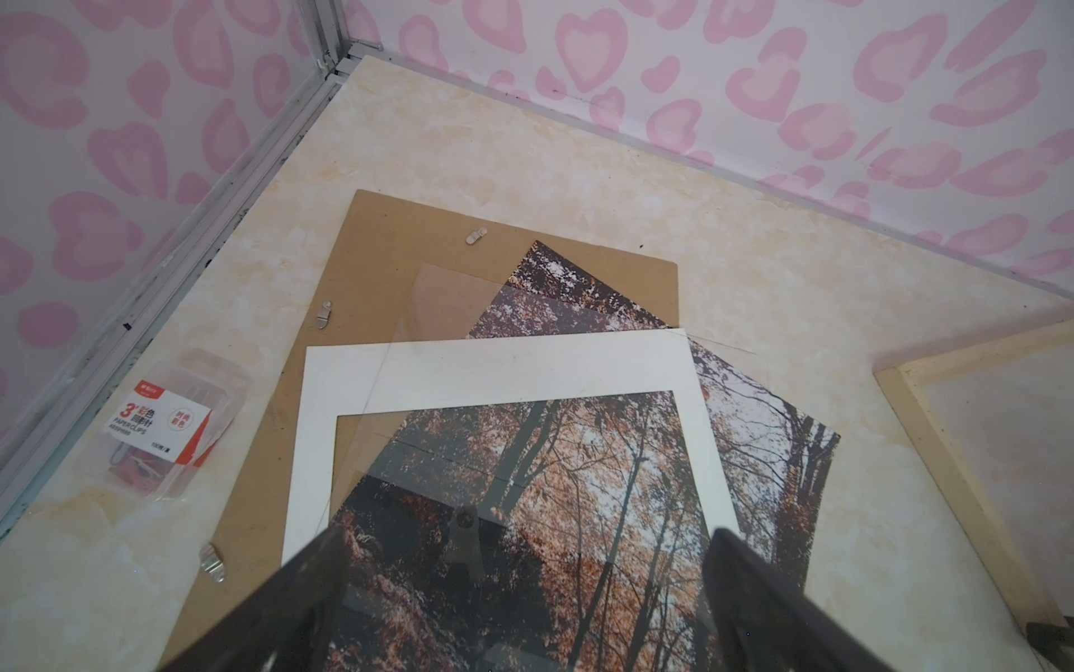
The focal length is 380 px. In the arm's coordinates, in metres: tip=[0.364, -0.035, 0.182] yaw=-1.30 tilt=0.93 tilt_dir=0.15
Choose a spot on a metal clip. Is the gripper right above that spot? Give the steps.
Metal clip: at (210, 558)
Going straight down, the gripper lands at: (478, 543)
Error right in the picture ≈ -0.158 m
Error up in the picture ≈ -0.006 m
Picture right, in the arm's axes = (cos(yaw), sin(yaw)) = (cos(-1.30), sin(-1.30)) = (0.267, -0.964)
Picture up, in the arm's axes = (-sin(yaw), cos(yaw)) = (0.964, 0.267)
Move = error right × picture right + error up × picture up = -0.158 × (0.267, -0.964) + (-0.006) × (0.964, 0.267) = (-0.048, 0.151) m
New position = tip + move = (0.364, -0.035) + (-0.048, 0.151) = (0.316, 0.116) m
Distance to move = √((-0.048)² + 0.151²) = 0.158 m
Lined up (within 0.02 m)? 0.158 ≥ 0.02, so no
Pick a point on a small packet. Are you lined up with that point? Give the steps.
Small packet: at (165, 423)
Going straight down, the gripper lands at: (478, 543)
Error right in the picture ≈ -0.191 m
Error up in the picture ≈ 0.062 m
Picture right, in the arm's axes = (cos(yaw), sin(yaw)) = (cos(-1.30), sin(-1.30)) = (0.267, -0.964)
Picture up, in the arm's axes = (-sin(yaw), cos(yaw)) = (0.964, 0.267)
Move = error right × picture right + error up × picture up = -0.191 × (0.267, -0.964) + 0.062 × (0.964, 0.267) = (0.009, 0.201) m
New position = tip + move = (0.364, -0.035) + (0.009, 0.201) = (0.373, 0.166) m
Distance to move = √(0.009² + 0.201²) = 0.201 m
Lined up (within 0.02 m)? 0.201 ≥ 0.02, so no
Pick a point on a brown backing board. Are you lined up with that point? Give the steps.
Brown backing board: at (397, 234)
Going straight down, the gripper lands at: (478, 543)
Error right in the picture ≈ -0.080 m
Error up in the picture ≈ 0.227 m
Picture right, in the arm's axes = (cos(yaw), sin(yaw)) = (cos(-1.30), sin(-1.30)) = (0.267, -0.964)
Picture up, in the arm's axes = (-sin(yaw), cos(yaw)) = (0.964, 0.267)
Move = error right × picture right + error up × picture up = -0.080 × (0.267, -0.964) + 0.227 × (0.964, 0.267) = (0.197, 0.138) m
New position = tip + move = (0.364, -0.035) + (0.197, 0.138) = (0.561, 0.103) m
Distance to move = √(0.197² + 0.138²) = 0.241 m
Lined up (within 0.02 m)? 0.241 ≥ 0.02, so no
